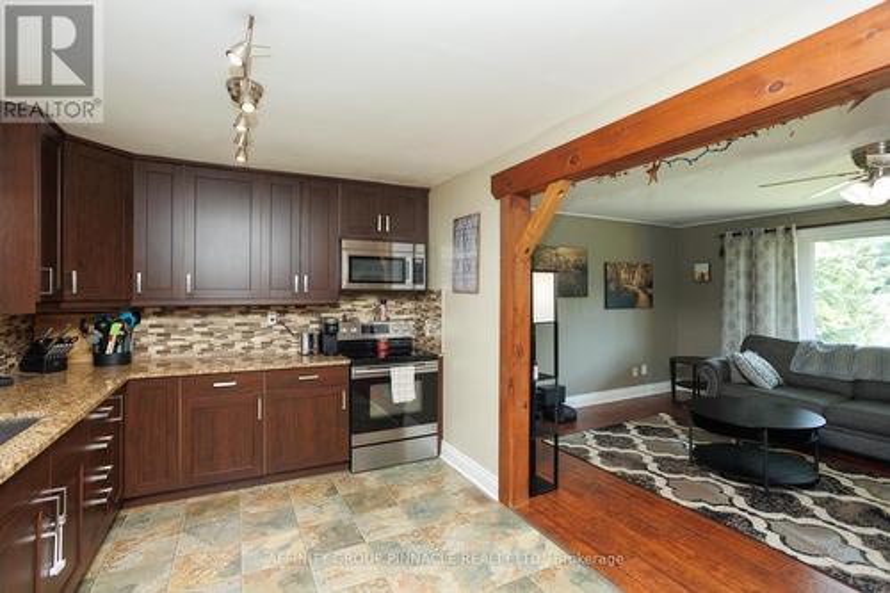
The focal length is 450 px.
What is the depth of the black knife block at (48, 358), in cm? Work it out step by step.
Edge pixels: (22, 357), (68, 356)
Actual span ≈ 28.5 cm
Span in pixels = √((68 − 22)² + (357 − 356)²) = 46 px
Distance = focal length × actual span ÷ span in pixels = 450 × 28.5 ÷ 46 = 278.8 cm
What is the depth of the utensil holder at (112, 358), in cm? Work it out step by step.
Edge pixels: (92, 359), (131, 358)
Actual span ≈ 26.4 cm
Span in pixels = √((131 − 92)² + (359 − 358)²) = 39 px
Distance = focal length × actual span ÷ span in pixels = 450 × 26.4 ÷ 39 = 304.6 cm
